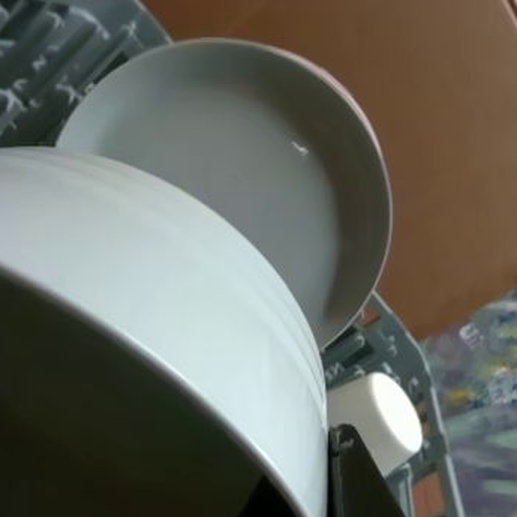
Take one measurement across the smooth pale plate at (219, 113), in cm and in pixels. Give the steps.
Real size ≈ 16.8 cm
Edges: (129, 61), (386, 256)
Apparent size = √((386 − 129)² + (256 − 61)²) = 323 px
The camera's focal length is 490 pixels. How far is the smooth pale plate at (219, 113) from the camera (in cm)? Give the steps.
Depth = focal length × real size / apparent size = 490 × 16.8 / 323 = 25.5 cm
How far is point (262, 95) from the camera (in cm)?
26.0
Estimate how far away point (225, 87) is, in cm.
25.6
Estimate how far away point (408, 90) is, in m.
0.719
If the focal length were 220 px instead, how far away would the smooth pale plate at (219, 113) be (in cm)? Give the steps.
Depth = focal length × real size / apparent size = 220 × 16.8 / 323 = 11.4 cm
